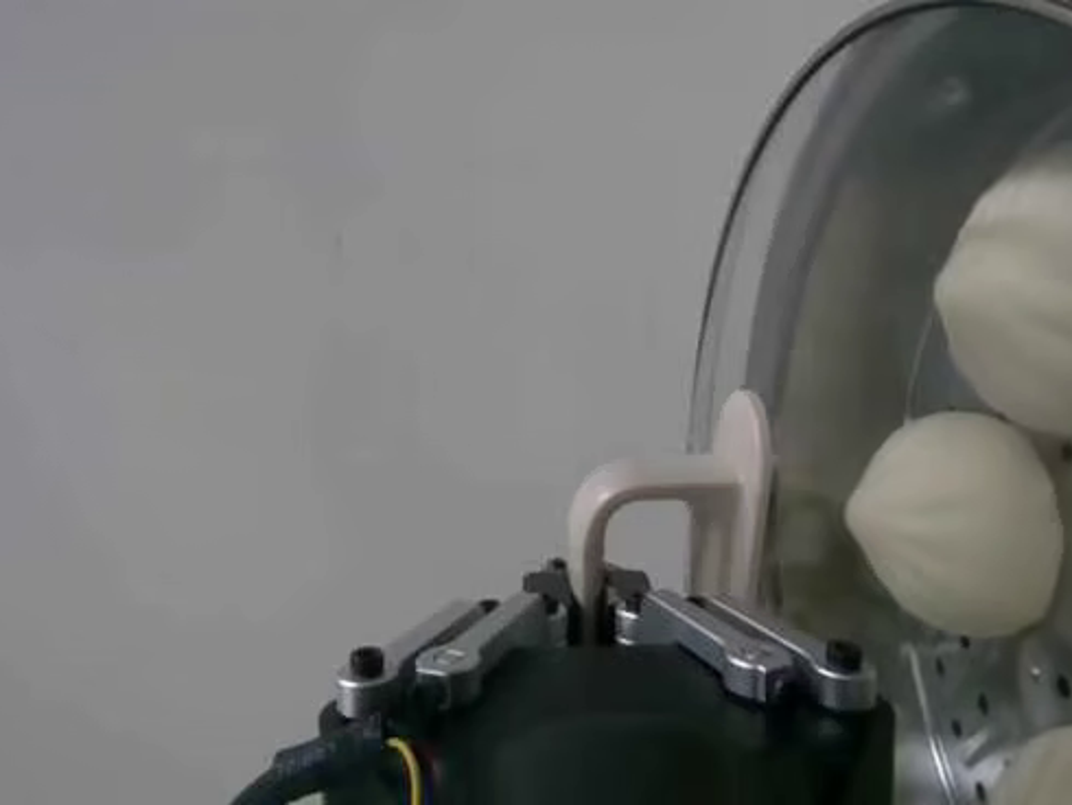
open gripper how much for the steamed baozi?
62 millimetres.

